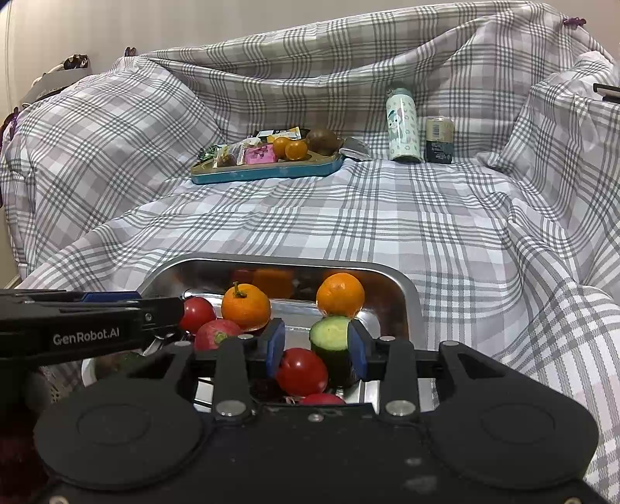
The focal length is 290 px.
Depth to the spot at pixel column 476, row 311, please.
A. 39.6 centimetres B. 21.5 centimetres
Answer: B
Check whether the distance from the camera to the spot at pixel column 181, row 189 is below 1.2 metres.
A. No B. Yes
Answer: B
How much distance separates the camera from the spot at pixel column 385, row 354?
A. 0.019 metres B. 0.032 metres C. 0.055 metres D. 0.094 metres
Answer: D
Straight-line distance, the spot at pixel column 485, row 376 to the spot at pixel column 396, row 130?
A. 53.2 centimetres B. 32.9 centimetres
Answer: A
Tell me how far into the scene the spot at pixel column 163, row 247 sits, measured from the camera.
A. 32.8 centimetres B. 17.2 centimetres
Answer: A
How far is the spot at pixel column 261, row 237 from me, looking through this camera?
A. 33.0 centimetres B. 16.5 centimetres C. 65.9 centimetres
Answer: A
